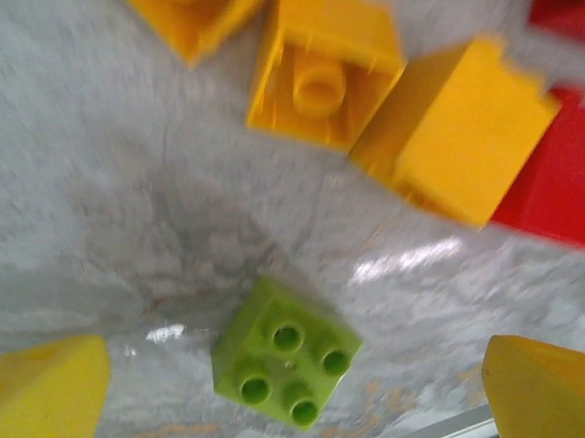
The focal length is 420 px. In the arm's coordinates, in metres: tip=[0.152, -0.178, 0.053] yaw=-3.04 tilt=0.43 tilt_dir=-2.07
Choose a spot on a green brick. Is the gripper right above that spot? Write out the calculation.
Green brick: at (285, 364)
Spot straight below the gripper: (277, 326)
Offset right in the picture ≈ 0.003 m
Offset up in the picture ≈ -0.013 m
Picture right, in the arm's axes = (cos(yaw), sin(yaw)) = (cos(-3.04), sin(-3.04)) = (-0.995, -0.101)
Picture up, in the arm's axes = (-sin(yaw), cos(yaw)) = (0.101, -0.995)
Move = offset right × picture right + offset up × picture up = 0.003 × (-0.995, -0.101) + (-0.013) × (0.101, -0.995) = (-0.004, 0.013) m
New position = tip + move = (0.152, -0.178) + (-0.004, 0.013) = (0.148, -0.165) m
Distance to move = √((-0.004)² + 0.013²) = 0.014 m
Lined up (within 0.02 m)? 0.014 < 0.02, so yes
